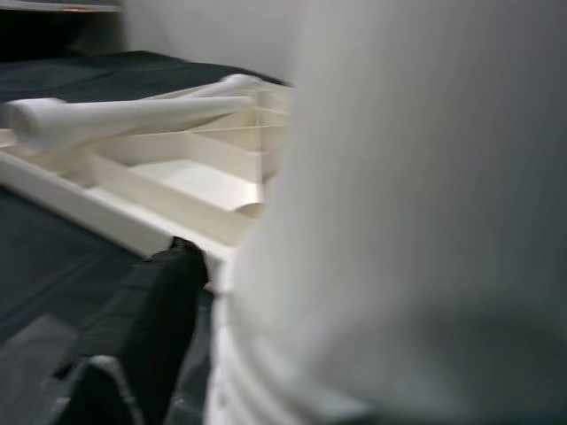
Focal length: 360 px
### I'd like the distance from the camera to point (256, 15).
84.2 cm

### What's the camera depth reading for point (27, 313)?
22.0 cm

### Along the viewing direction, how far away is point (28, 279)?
24.3 cm

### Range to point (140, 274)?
7.8 cm

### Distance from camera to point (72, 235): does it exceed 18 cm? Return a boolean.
true

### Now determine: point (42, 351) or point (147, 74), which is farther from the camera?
point (147, 74)

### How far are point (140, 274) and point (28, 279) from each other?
22.1 cm

